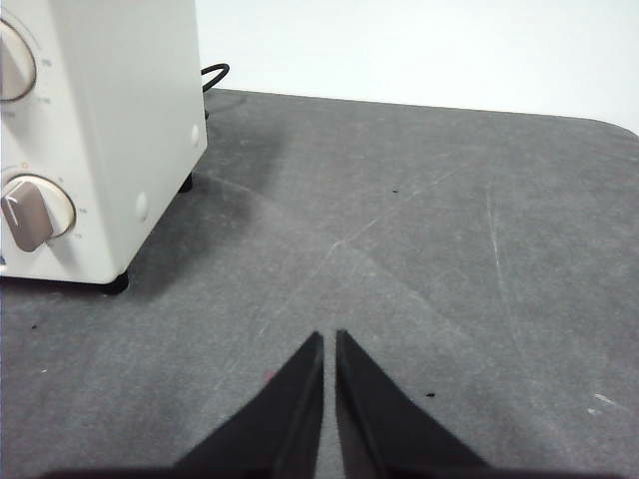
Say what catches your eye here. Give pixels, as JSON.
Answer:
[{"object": "black power cable", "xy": [226, 69]}]

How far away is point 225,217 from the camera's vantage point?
0.384 metres

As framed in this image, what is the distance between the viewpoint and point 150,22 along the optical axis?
0.899 feet

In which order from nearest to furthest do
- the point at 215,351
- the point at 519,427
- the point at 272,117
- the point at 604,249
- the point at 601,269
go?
the point at 519,427 → the point at 215,351 → the point at 601,269 → the point at 604,249 → the point at 272,117

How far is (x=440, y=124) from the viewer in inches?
24.44

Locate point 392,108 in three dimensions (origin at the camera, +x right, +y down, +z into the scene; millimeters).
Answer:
(96, -192, 666)

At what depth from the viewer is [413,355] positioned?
0.271m

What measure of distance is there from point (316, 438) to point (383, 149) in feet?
1.508

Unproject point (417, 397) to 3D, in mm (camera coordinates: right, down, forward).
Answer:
(49, 87, 247)

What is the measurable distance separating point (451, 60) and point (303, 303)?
0.480m

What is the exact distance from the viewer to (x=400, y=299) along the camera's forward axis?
31.2cm

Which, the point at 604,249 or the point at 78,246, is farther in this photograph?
the point at 604,249

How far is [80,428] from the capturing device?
0.217 meters

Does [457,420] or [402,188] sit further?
[402,188]

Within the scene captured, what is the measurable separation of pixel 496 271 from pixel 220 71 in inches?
18.68

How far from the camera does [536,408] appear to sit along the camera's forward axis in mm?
246

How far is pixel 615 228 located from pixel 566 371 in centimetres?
21.1

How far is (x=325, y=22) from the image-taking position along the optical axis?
0.616 metres
